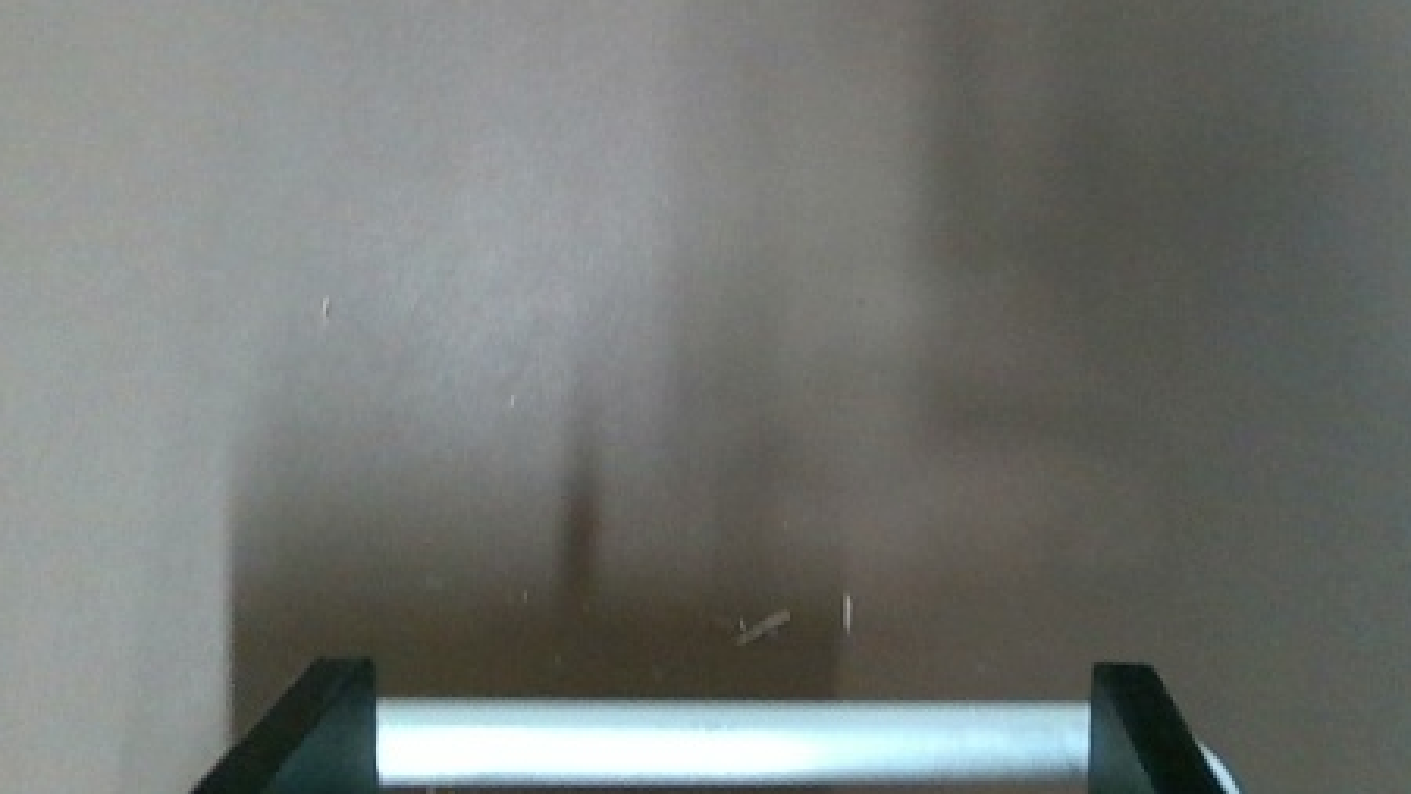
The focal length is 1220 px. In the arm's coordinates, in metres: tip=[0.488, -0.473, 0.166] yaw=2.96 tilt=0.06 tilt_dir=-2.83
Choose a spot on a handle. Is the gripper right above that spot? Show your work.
Handle: pixel (729, 742)
Where the gripper would land: (743, 418)
Gap right in the image ~ -0.004 m
Gap up in the image ~ -0.041 m
Image right, in the arm's axes = (cos(yaw), sin(yaw)) = (cos(2.96), sin(2.96)) = (-0.984, 0.181)
Image up, in the arm's axes = (-sin(yaw), cos(yaw)) = (-0.181, -0.984)
Move = gap right * image right + gap up * image up = -0.004 * (-0.984, 0.181) + (-0.041) * (-0.181, -0.984) = (0.011, 0.040) m
Target = tip + move = (0.488, -0.473) + (0.011, 0.040) = (0.499, -0.433) m
Distance to move = sqrt(0.011**2 + 0.040**2) = 0.041 m
Lined up (within 0.02 m)? 0.041 >= 0.02, so no
